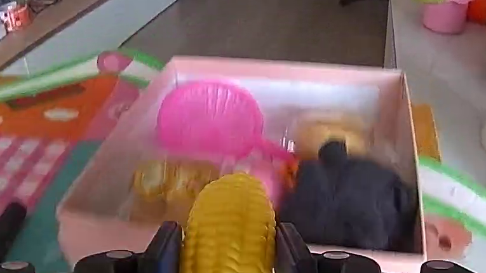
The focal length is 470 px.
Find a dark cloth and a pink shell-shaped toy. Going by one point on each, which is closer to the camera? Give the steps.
Dark cloth: at (352, 200), depth ≈ 23.2 cm
Pink shell-shaped toy: at (209, 115), depth ≈ 37.5 cm
Comparison: 23.2 < 37.5
Closer: dark cloth
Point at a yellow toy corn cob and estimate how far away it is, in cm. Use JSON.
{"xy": [229, 245], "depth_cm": 12.0}
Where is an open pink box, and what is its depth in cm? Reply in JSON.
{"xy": [86, 232], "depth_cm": 23.9}
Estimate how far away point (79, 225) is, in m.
0.239
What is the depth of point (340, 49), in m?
1.792
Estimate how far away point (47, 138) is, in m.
0.429
